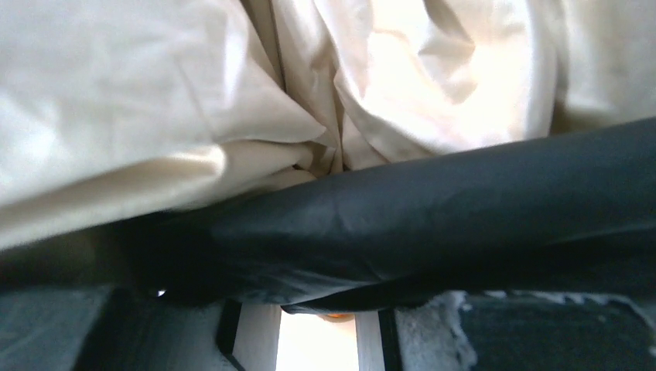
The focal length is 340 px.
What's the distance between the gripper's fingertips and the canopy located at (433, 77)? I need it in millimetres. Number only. 79
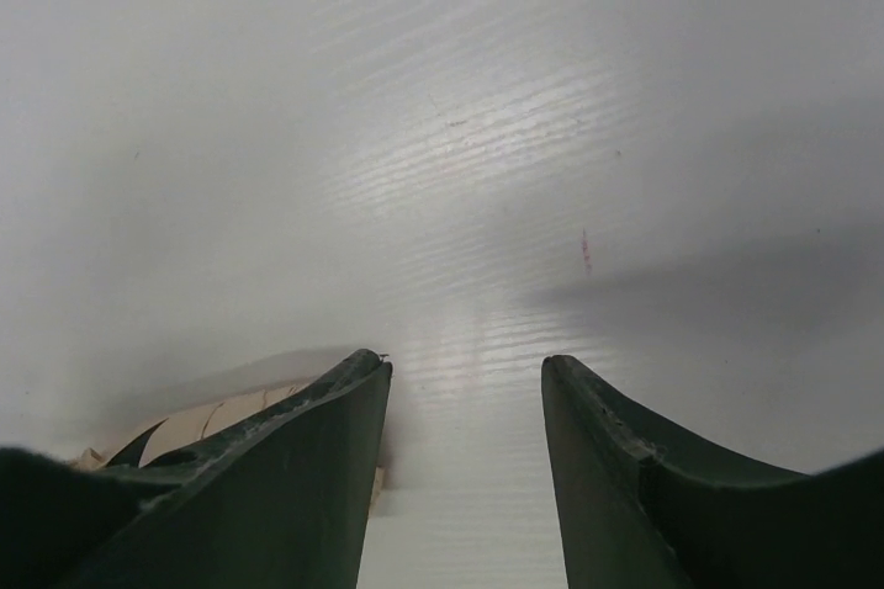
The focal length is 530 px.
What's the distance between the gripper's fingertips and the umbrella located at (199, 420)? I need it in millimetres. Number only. 171
